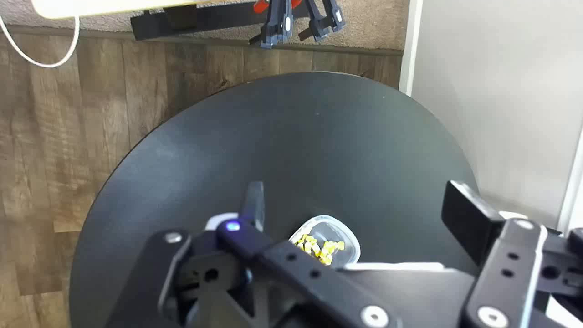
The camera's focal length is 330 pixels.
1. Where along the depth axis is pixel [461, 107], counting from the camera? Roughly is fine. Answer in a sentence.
In camera coordinates, pixel [461, 107] has a depth of 4 feet.
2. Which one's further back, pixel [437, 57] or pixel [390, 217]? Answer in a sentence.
Of pixel [437, 57] and pixel [390, 217], the camera is farther from pixel [437, 57].
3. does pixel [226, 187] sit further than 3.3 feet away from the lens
No
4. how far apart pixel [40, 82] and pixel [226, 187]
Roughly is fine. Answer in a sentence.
From pixel [40, 82] to pixel [226, 187] it is 4 feet.
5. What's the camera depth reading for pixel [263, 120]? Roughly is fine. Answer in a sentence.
Along the camera's viewing axis, pixel [263, 120] is 2 feet out.
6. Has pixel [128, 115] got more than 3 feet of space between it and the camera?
Yes
